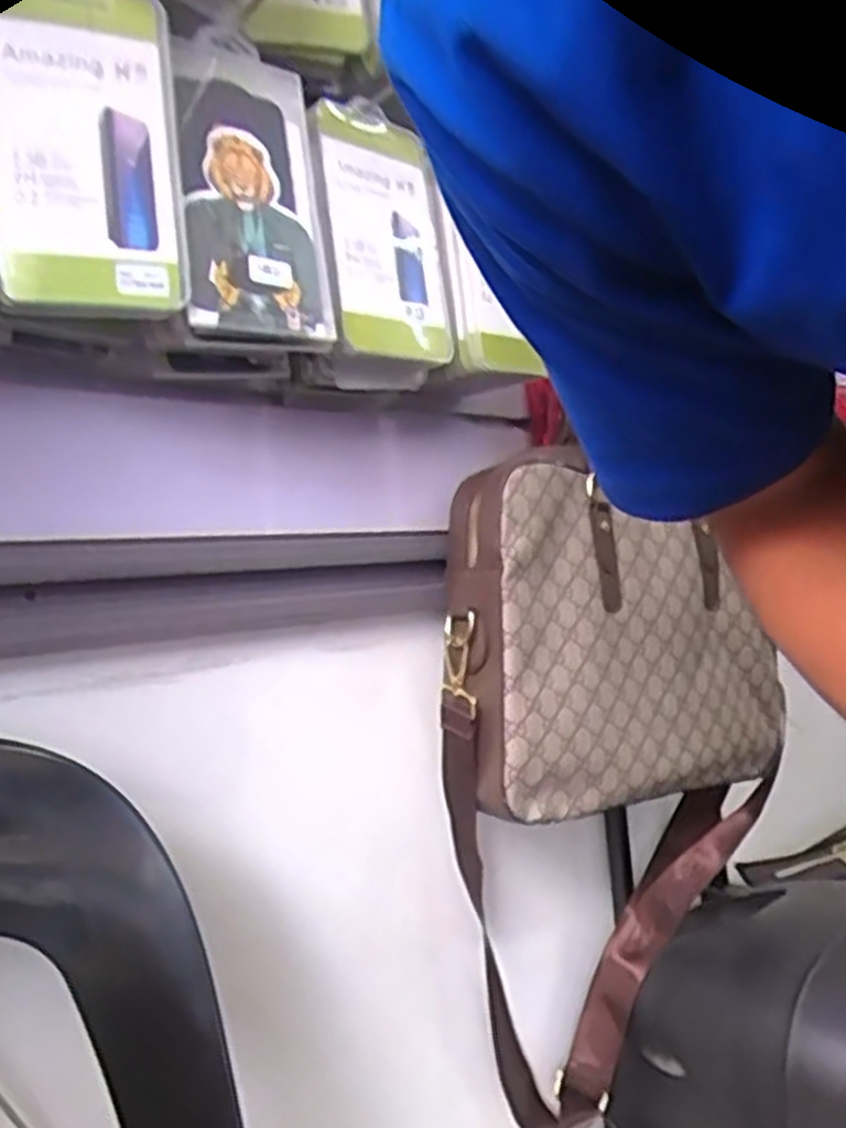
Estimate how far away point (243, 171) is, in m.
0.50
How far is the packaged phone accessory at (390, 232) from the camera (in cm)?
59.2
